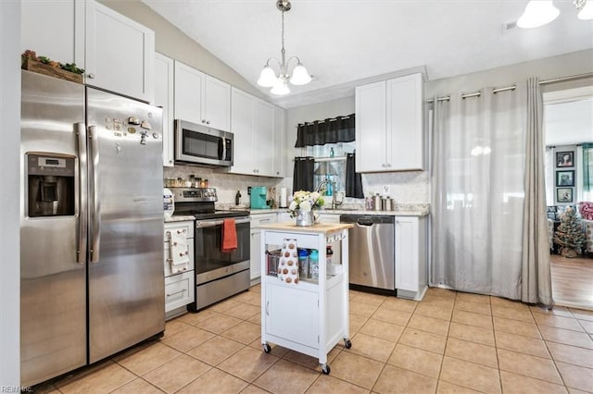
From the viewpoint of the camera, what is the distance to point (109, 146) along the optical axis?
2020 mm

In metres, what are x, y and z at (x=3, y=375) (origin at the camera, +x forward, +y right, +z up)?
(0.56, -0.57, -0.35)

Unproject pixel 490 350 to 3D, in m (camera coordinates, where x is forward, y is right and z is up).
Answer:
(2.18, 1.47, -1.16)

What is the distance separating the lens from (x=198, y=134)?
10.8ft

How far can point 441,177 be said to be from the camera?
3568 mm

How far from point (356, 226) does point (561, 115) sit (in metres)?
4.31

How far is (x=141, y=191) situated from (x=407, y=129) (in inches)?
117

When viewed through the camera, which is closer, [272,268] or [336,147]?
[272,268]

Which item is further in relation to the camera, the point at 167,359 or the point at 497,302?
the point at 497,302

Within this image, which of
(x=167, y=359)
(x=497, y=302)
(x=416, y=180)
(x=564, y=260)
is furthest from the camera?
(x=564, y=260)

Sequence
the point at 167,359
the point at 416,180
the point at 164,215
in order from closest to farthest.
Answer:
the point at 167,359, the point at 164,215, the point at 416,180

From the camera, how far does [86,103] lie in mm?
1912

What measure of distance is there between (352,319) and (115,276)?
2050 mm

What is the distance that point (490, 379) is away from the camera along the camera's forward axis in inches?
72.3

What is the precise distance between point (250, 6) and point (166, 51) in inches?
40.0

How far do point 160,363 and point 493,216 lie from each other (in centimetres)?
358

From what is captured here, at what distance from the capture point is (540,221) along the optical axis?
301 centimetres

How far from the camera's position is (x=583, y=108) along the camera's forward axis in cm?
455

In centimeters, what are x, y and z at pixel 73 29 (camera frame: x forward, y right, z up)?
(214, -166, 125)

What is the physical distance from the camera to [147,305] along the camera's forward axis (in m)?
2.24

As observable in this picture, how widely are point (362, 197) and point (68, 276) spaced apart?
3.38 m

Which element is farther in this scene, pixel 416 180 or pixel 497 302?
pixel 416 180

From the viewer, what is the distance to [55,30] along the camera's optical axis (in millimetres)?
2055
